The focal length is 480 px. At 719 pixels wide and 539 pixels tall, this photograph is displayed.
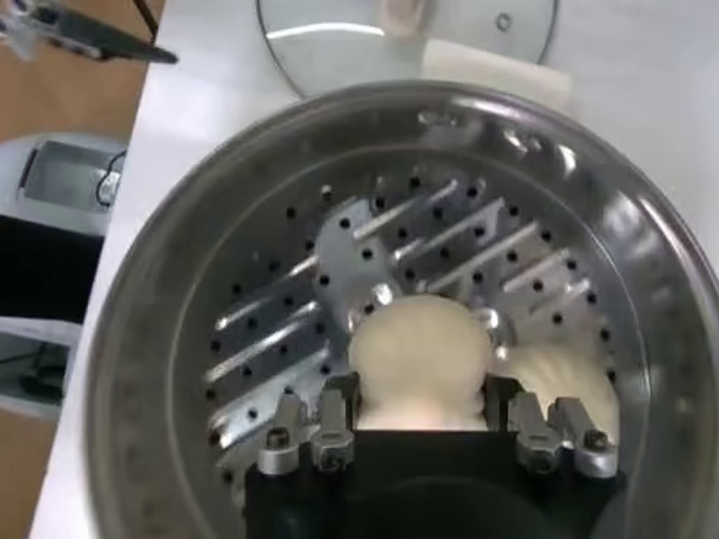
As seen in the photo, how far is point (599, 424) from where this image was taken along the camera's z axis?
228 millimetres

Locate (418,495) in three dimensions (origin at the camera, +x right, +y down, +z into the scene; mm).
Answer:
(16, 61, 127)

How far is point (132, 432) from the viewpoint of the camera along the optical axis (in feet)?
0.784

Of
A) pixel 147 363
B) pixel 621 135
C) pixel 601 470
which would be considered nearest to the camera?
pixel 601 470

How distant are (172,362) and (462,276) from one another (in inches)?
6.78

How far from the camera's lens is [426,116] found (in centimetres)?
23.8

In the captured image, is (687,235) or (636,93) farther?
(636,93)

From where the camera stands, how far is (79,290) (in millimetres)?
922

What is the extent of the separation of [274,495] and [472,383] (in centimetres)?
10.9

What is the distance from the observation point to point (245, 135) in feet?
0.737

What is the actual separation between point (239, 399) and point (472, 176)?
0.621 ft

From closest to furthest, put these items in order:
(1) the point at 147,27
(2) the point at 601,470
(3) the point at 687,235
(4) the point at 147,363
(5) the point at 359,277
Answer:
(2) the point at 601,470
(3) the point at 687,235
(4) the point at 147,363
(5) the point at 359,277
(1) the point at 147,27

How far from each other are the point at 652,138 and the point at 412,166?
28.5 cm

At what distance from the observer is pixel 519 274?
0.910ft

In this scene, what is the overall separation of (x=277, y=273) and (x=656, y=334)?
20.9cm

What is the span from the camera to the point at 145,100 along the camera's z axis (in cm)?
46.9

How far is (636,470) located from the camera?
0.741 ft

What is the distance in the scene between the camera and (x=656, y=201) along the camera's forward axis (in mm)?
204

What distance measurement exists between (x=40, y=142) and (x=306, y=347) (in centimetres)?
100.5

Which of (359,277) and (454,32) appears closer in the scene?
(359,277)

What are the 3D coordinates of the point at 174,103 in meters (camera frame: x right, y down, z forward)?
(-0.173, -0.156, 0.465)

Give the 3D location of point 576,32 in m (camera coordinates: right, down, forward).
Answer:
(0.205, -0.224, 0.437)

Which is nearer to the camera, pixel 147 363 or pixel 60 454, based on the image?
pixel 147 363
